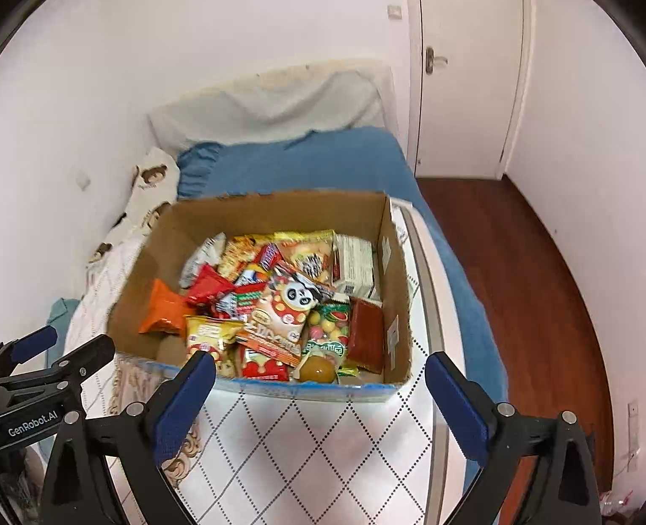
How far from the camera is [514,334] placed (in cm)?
103.1

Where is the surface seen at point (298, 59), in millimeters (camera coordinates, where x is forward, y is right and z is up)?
(1148, -133, 1151)

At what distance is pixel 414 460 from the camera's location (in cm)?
23.2

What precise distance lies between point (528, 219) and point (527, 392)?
1300mm

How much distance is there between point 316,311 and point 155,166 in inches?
56.22

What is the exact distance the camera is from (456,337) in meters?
0.296

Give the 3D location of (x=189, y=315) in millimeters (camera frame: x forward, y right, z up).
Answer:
(299, -171, -65)

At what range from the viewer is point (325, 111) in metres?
1.332

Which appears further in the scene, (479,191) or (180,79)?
(479,191)

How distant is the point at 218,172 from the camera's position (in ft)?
4.211

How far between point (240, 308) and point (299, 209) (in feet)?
0.531

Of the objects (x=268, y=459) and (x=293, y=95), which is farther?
(x=293, y=95)

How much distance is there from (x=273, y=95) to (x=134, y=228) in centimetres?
103.5

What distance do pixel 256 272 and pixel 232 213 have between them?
101 millimetres

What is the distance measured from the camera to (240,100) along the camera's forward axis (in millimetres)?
1273

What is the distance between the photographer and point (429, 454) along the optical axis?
231 mm

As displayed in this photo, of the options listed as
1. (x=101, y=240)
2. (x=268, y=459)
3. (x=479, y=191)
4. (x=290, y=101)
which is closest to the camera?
(x=268, y=459)

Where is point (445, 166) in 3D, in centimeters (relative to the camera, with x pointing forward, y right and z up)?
(178.8, 94.7, 75.6)

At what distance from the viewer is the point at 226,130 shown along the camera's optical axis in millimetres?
1397

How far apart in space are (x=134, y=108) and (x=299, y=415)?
1.865 meters

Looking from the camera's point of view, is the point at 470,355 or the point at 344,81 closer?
the point at 470,355

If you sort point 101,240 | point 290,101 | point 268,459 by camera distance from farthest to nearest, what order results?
point 290,101
point 101,240
point 268,459

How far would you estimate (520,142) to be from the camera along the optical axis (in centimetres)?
145.8
